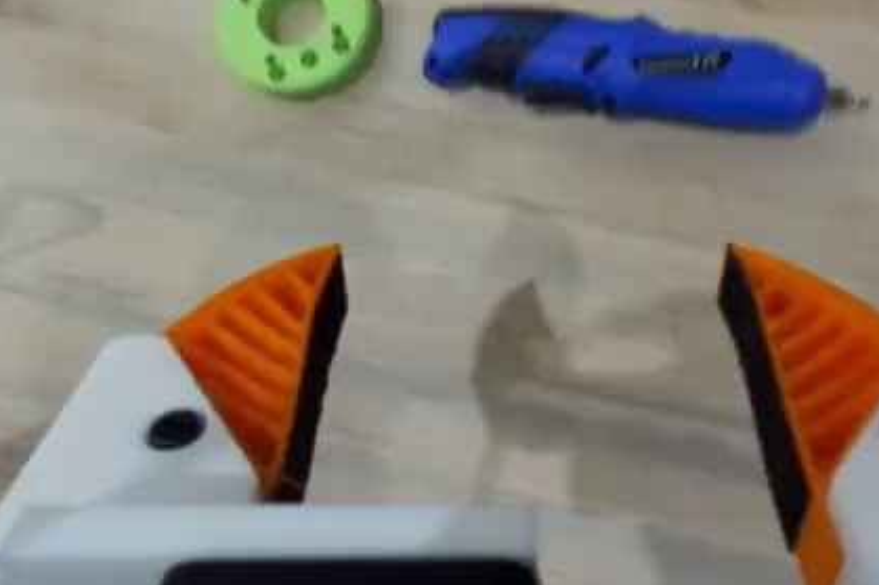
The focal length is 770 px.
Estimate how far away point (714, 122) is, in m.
0.388
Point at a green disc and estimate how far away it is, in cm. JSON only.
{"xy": [303, 68], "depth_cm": 41.8}
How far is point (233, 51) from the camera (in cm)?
42.3
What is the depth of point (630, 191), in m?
0.413
